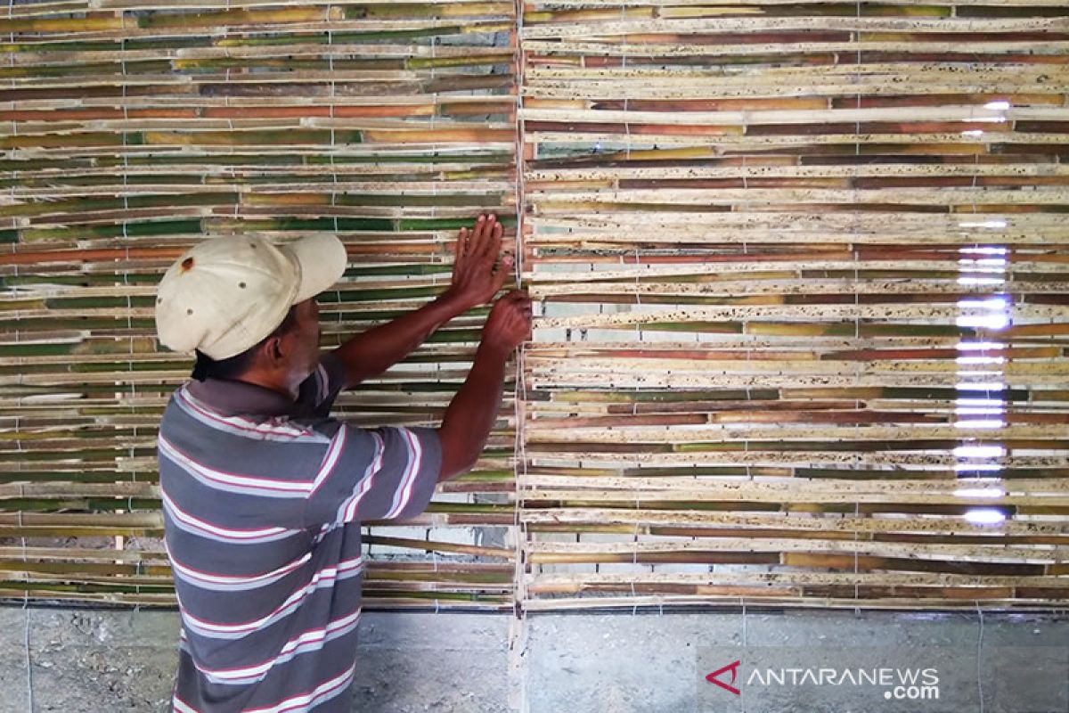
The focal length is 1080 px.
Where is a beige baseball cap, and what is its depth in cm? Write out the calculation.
Pixel: (240, 290)
Endpoints: (156, 324), (344, 249)
Size in the image = sqrt((344 - 156)^2 + (324 - 249)^2) = 202 px
Real size ≈ 25.0 cm
Distance from the camera = focal length * real size / size in the image = 1080 * 25.0 / 202 = 133.7 cm
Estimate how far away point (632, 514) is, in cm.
172.0
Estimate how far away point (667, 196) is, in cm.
164.5
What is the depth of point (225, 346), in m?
1.336
